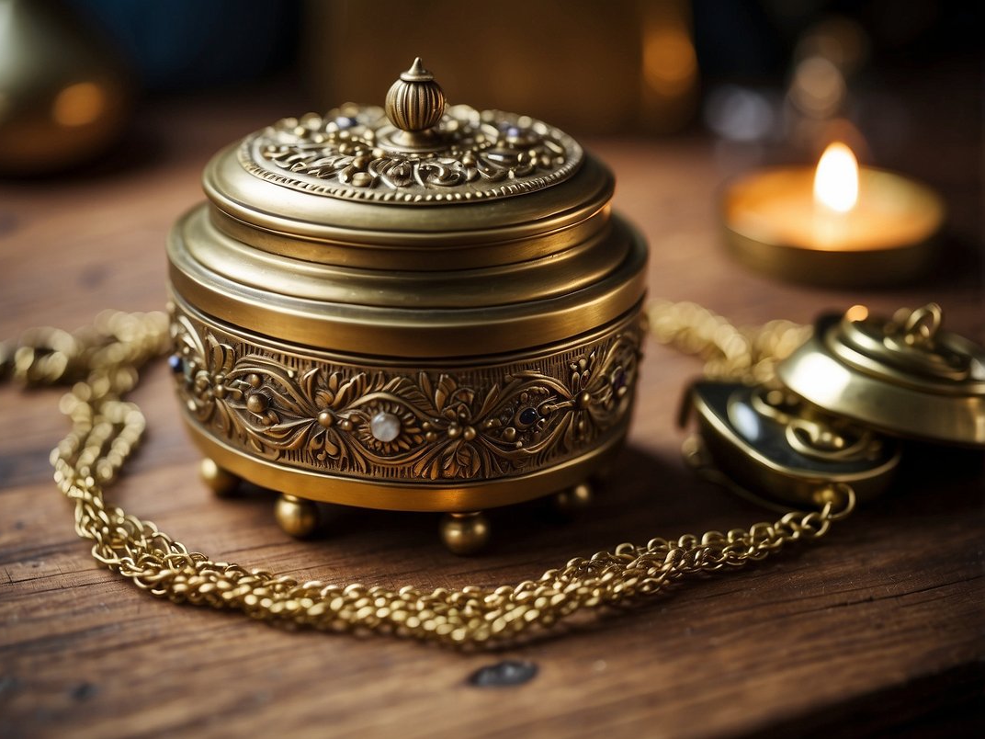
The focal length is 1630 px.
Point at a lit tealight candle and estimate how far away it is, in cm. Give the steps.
Pixel: (832, 223)
Edge pixels: (723, 212), (939, 228)
Size in pixels = √((939 - 723)² + (228 - 212)²) = 217 px
Real size ≈ 6.0 cm
Distance from the camera = focal length × real size / size in pixels = 1630 × 6.0 / 217 = 45.1 cm
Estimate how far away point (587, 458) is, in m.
0.31
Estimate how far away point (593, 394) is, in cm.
30.2
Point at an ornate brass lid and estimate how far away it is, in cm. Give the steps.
Pixel: (409, 233)
Edge pixels: (175, 226), (643, 240)
Size in pixels = √((643 - 175)² + (240 - 226)²) = 468 px
Real size ≈ 8.4 cm
Distance from the camera = focal length × real size / size in pixels = 1630 × 8.4 / 468 = 29.3 cm
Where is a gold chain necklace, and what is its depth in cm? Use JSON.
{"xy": [360, 603], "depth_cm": 29.2}
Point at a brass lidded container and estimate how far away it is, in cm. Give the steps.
Pixel: (405, 310)
Edge pixels: (172, 310), (639, 310)
Size in pixels = 639 - 172 = 467 px
Real size ≈ 8.5 cm
Distance from the camera = focal length × real size / size in pixels = 1630 × 8.5 / 467 = 29.7 cm
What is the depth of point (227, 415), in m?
0.30
